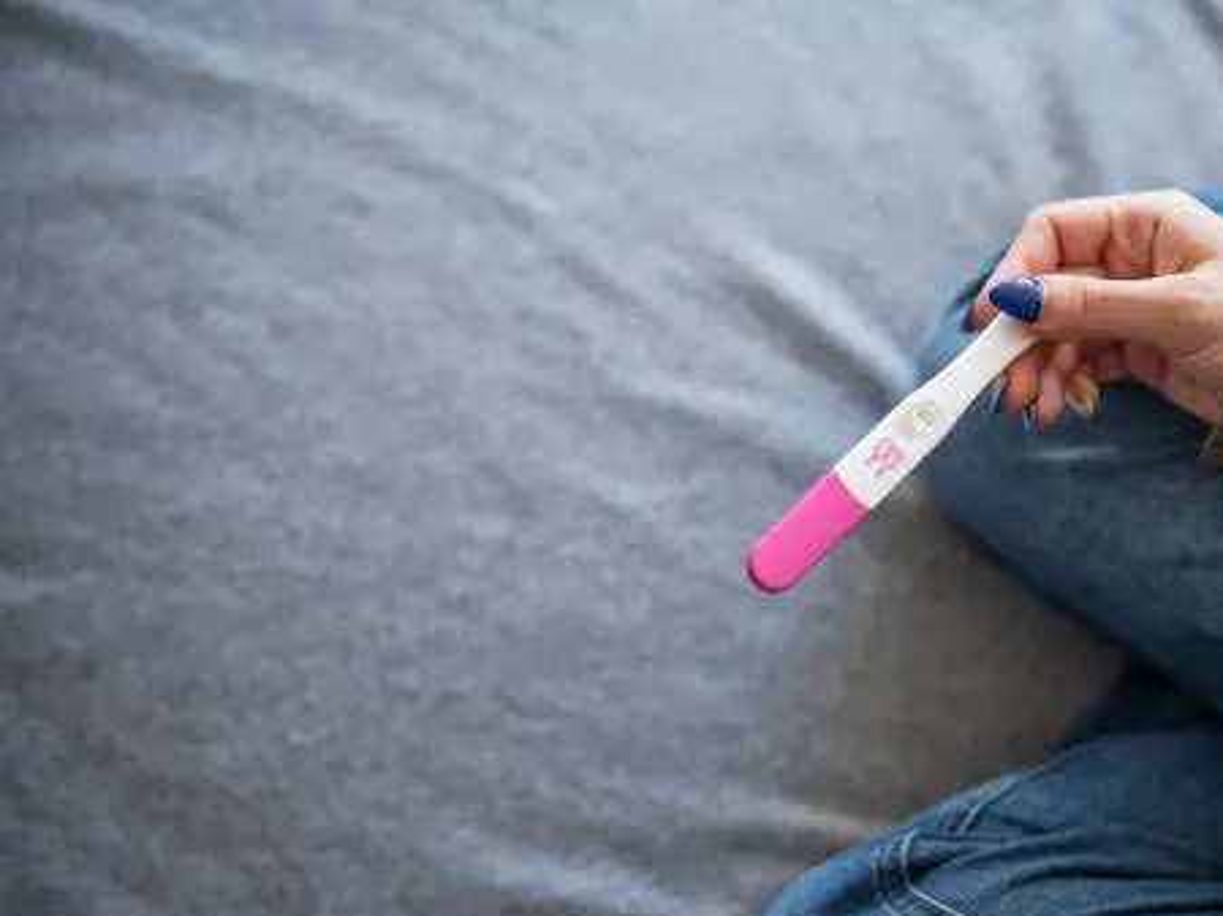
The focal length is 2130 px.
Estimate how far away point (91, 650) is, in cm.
70.2
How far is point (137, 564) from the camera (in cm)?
71.2
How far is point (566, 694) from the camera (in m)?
0.723
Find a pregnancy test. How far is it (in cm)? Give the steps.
Pixel: (881, 460)
Edges: (751, 583), (1020, 324)
Size in pixels = sqrt((1020 - 751)^2 + (583 - 324)^2) = 373 px
True size ≈ 10.9 cm
Depth = focal length * true size / size in pixels = 2130 * 10.9 / 373 = 62.2 cm
